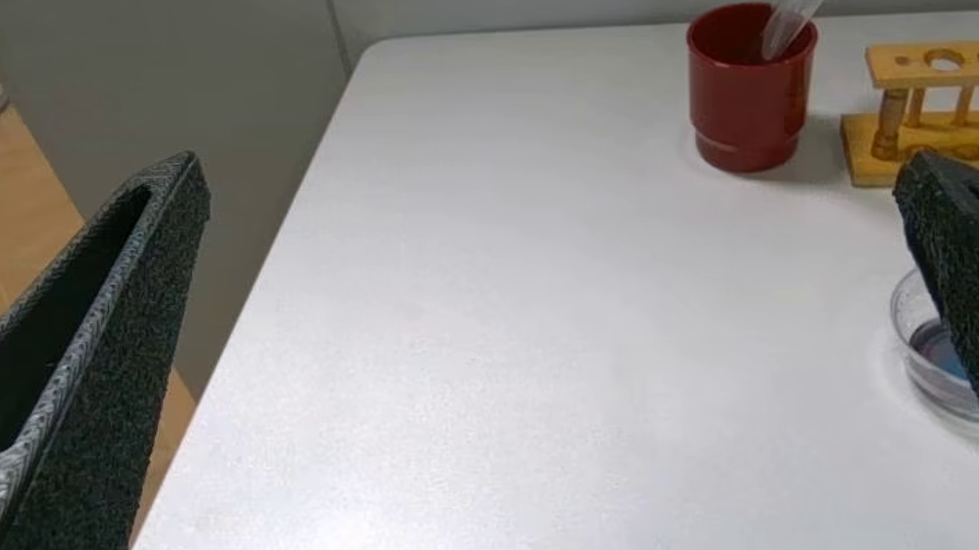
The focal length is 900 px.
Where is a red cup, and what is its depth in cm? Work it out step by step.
Pixel: (751, 93)
Edges: (752, 3), (752, 172)
Apparent size = 172 − 3 = 169 px
Real size ≈ 11.2 cm
Distance from the camera = focal length × real size / apparent size = 900 × 11.2 / 169 = 59.6 cm
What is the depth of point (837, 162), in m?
0.588
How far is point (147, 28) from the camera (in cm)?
87.0
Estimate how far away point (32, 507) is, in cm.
7.4
